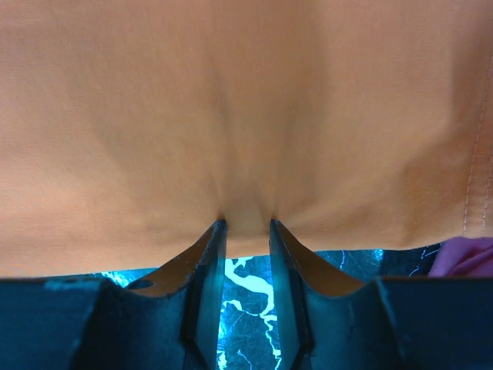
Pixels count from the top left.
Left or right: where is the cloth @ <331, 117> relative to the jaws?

Confirmed: right.

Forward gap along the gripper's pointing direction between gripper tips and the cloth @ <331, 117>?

1.5 centimeters forward.

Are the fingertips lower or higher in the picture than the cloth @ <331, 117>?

The fingertips are lower in the picture.

